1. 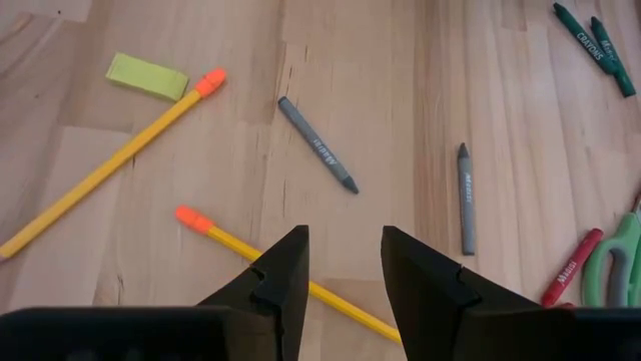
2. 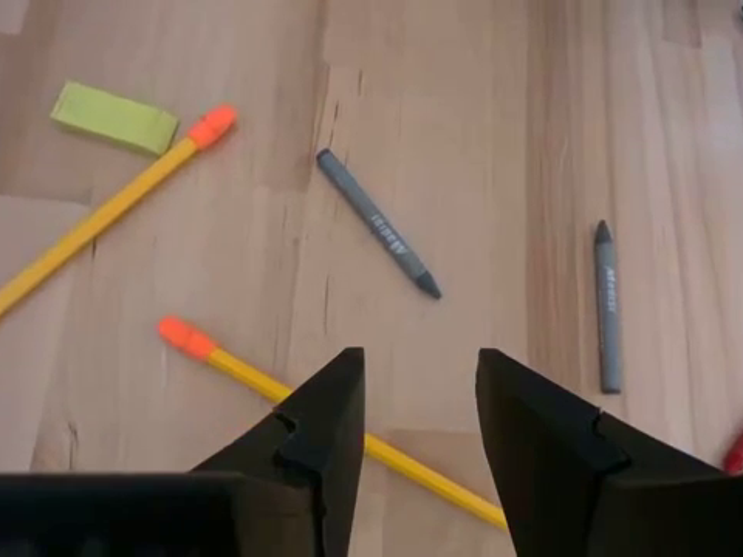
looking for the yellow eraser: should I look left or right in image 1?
left

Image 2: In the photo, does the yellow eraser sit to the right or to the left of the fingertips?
left

